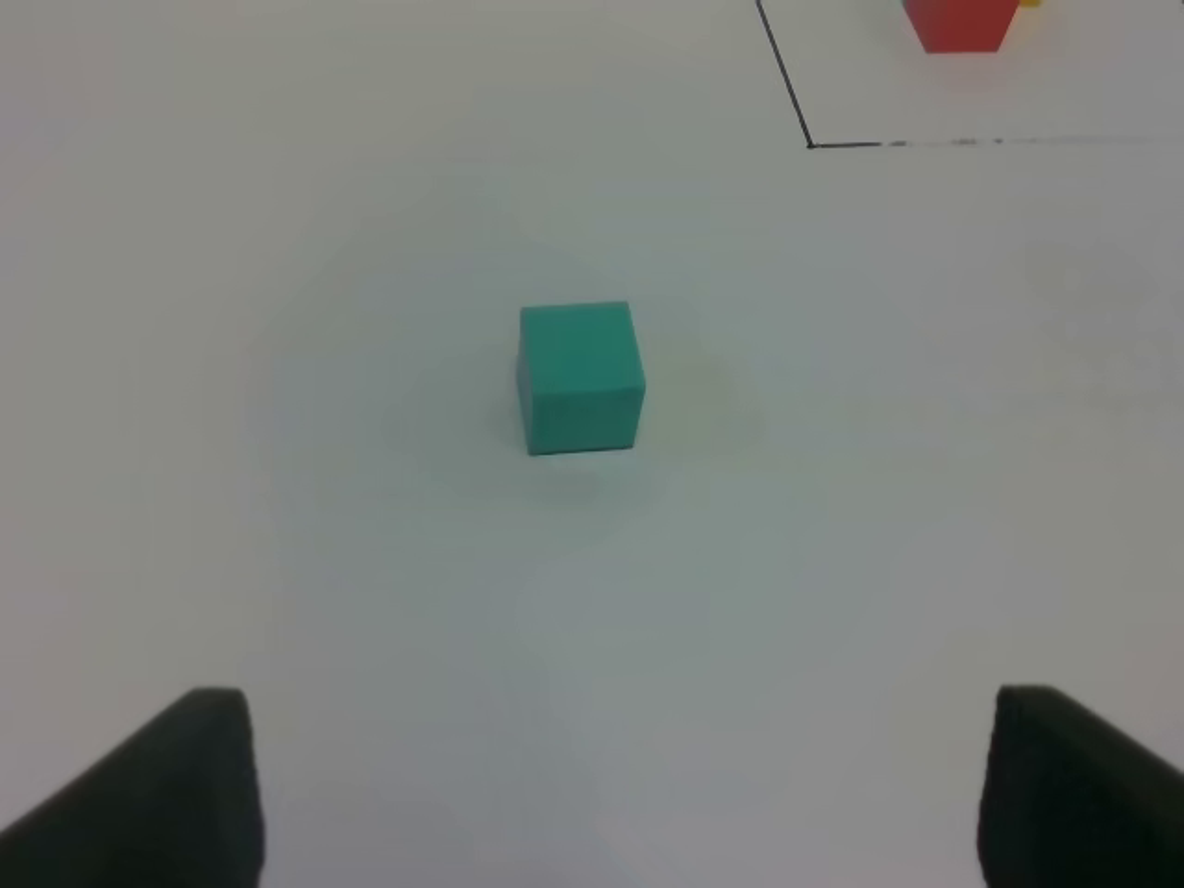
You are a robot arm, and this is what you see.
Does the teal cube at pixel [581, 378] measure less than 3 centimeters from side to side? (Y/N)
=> N
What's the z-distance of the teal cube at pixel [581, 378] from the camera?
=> 34.2 centimeters
